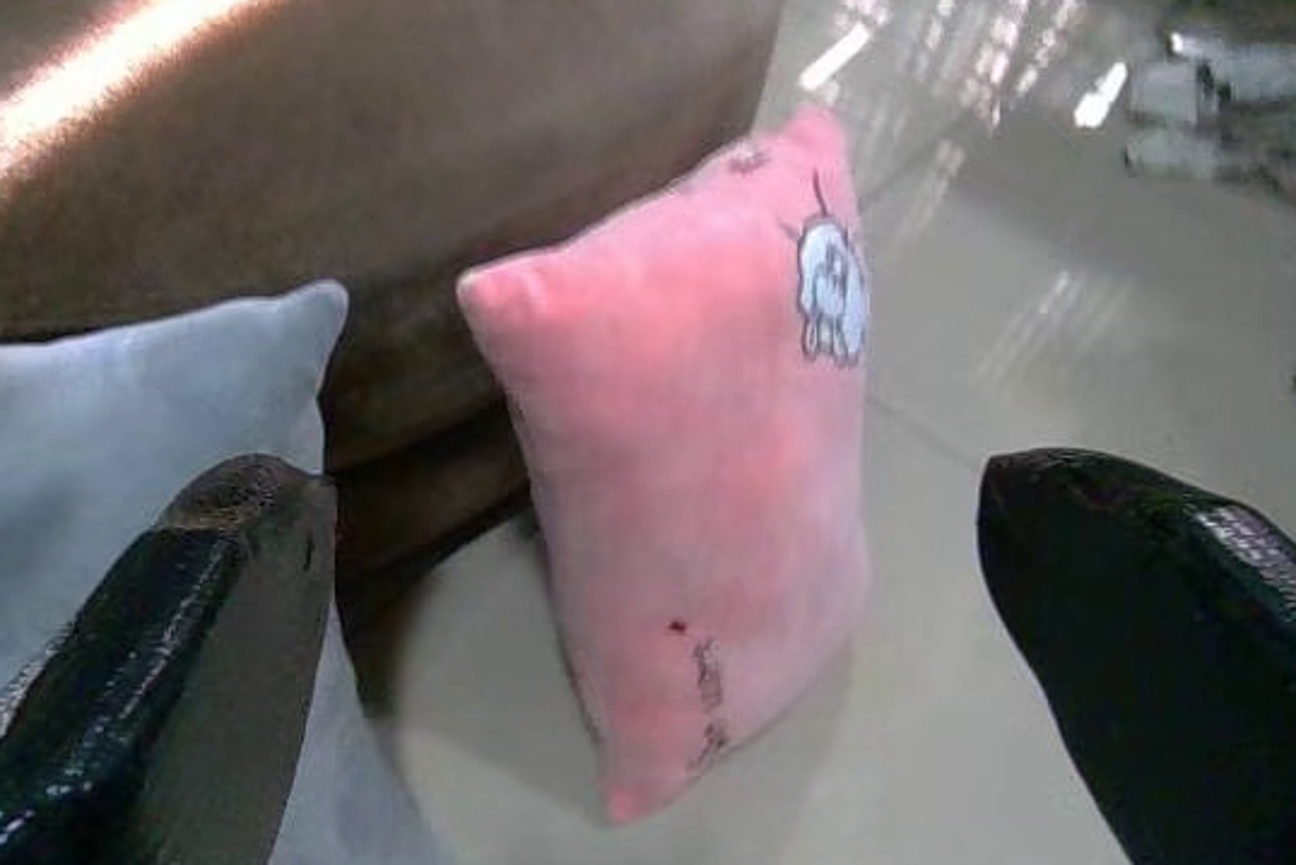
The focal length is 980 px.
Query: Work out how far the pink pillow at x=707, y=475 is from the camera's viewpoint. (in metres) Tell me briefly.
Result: Roughly 0.501 m.
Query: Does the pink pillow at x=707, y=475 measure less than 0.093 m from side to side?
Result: No.
